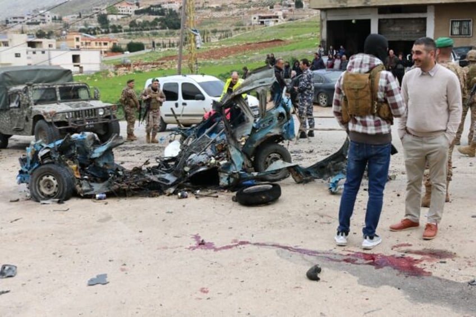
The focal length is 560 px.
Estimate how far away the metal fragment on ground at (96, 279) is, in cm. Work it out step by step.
Edge pixels: (87, 284), (108, 281)
Physical size ≈ 20.6 cm
Apparent size = √((108 − 87)² + (284 − 281)²) = 21 px
Depth = focal length × physical size / apparent size = 560 × 20.6 / 21 = 549.3 cm
